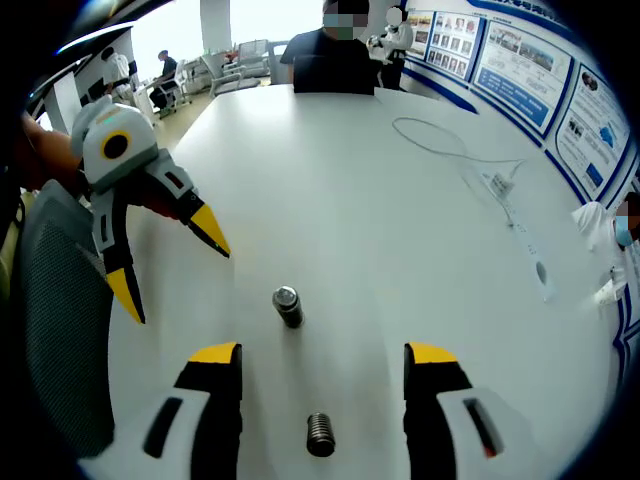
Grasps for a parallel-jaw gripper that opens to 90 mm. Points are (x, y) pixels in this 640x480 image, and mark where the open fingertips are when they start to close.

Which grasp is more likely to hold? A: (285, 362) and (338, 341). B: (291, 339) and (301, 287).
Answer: B

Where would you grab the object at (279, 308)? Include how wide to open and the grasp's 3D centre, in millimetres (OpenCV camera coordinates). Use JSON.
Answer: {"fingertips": [[264, 320], [315, 302]], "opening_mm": 38, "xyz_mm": [-23, 44, 138]}

